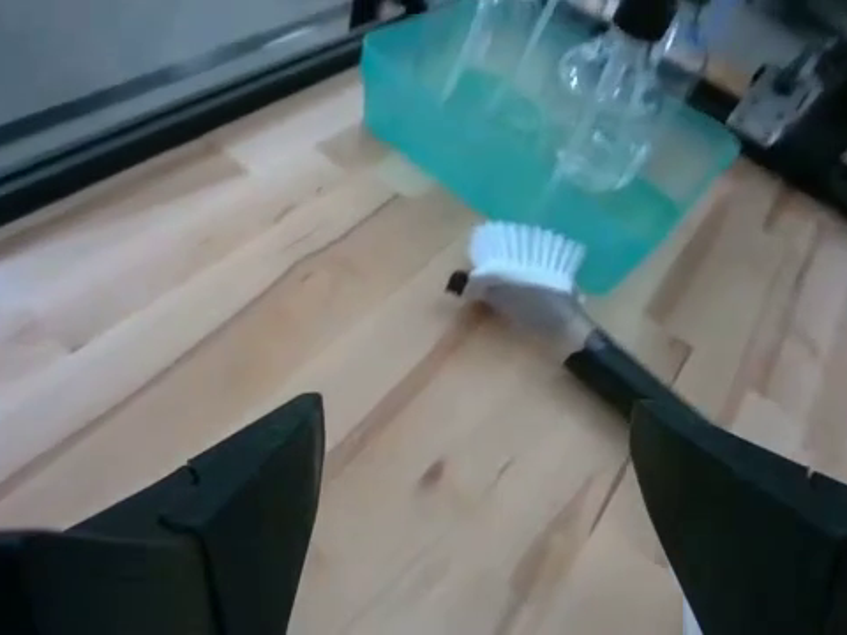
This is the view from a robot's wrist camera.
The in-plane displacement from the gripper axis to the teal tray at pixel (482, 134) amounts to 0.023 m to the right and 0.043 m up.
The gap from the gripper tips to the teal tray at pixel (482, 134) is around 0.326 m.
